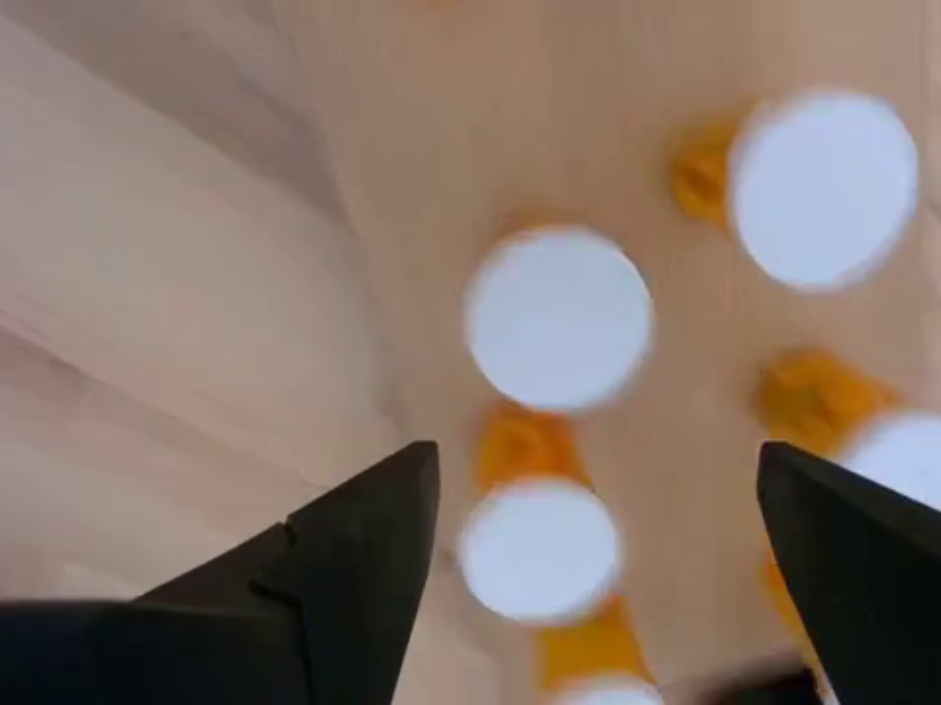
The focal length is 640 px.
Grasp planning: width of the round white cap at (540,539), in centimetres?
Something like 4.5 centimetres.

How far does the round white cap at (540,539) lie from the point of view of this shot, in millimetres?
175 millimetres from the camera.

